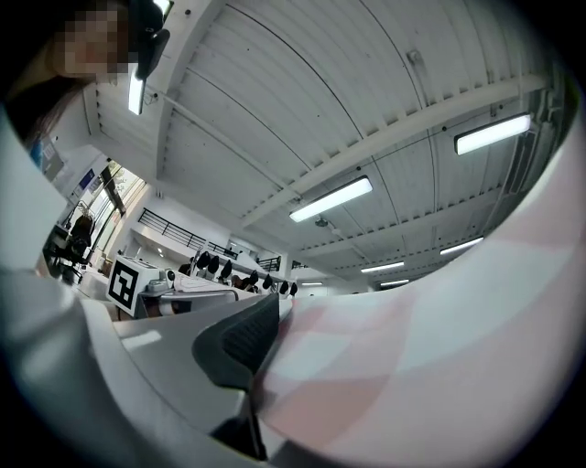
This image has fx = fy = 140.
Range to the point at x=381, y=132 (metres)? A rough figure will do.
around 1.09 metres
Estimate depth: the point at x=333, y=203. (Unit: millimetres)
around 1636 millimetres
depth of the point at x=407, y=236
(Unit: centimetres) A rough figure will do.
around 262 centimetres
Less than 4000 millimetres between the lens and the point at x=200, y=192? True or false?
true
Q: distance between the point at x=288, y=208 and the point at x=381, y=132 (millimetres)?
around 1772 millimetres
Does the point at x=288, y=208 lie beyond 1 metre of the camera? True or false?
true
